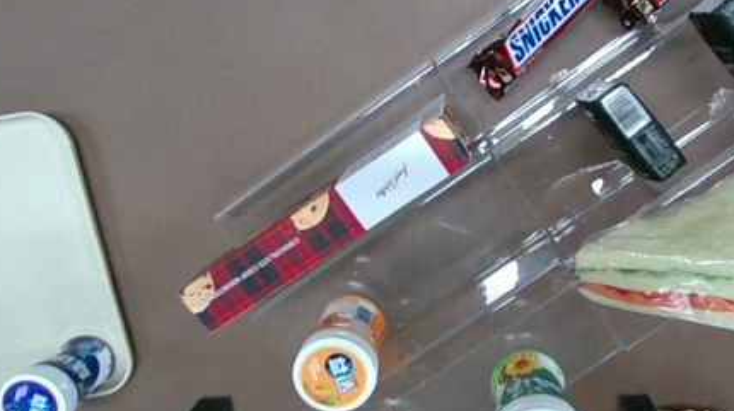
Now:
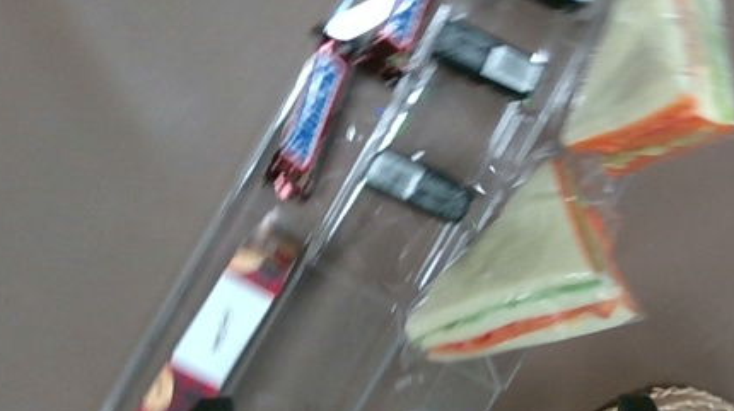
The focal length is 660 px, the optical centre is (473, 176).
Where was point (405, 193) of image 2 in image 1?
[627, 132]
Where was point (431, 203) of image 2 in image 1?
[644, 152]
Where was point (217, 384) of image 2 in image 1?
[365, 228]
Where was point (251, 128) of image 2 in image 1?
[471, 10]
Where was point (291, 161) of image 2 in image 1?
[503, 56]
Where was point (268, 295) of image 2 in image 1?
[447, 170]
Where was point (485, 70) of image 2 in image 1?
out of view
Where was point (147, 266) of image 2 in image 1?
[321, 95]
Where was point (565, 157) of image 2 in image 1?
out of view
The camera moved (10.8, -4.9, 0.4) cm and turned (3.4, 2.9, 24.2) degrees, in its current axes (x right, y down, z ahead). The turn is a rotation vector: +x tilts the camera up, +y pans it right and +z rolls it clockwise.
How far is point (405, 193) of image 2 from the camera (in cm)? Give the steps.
In image 1: (627, 132)
Lens distortion: small
With the camera's turn undone = (627, 132) rotated by (-3.4, -2.9, -24.2) degrees = (570, 119)
Shift in x = 570 - 405 = 165 px
Pixels from centre = 570 - 473 = 97 px
Depth = (focal length × move right - pixels from centre × move ahead) / shift = (660 × 10.8 - 97 × 0.4) / 165 = (7128 - 38.8) / 165 = 7089.2 / 165 = 43.0 cm
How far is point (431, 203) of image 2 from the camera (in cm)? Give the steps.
In image 1: (644, 152)
Lens distortion: small
With the camera's turn undone = (644, 152) rotated by (-3.4, -2.9, -24.2) degrees = (593, 130)
Shift in x = 593 - 431 = 162 px
Pixels from centre = 593 - 473 = 120 px
Depth = (focal length × move right - pixels from centre × move ahead) / shift = (660 × 10.8 - 120 × 0.4) / 162 = (7128 - 48) / 162 = 7080 / 162 = 43.7 cm
